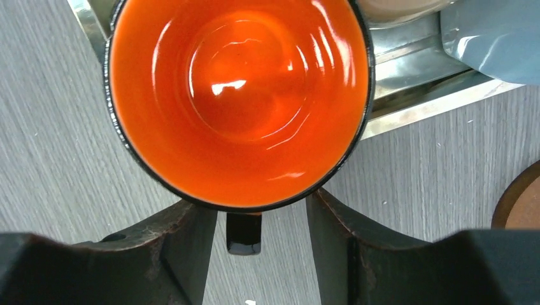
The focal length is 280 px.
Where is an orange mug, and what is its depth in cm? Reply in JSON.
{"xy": [239, 76], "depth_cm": 11.9}
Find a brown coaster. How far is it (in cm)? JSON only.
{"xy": [516, 215], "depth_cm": 19.4}
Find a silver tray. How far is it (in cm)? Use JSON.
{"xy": [428, 85], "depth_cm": 17.4}
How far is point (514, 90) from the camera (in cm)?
17.9
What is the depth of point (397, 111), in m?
0.171
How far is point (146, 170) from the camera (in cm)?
9.3
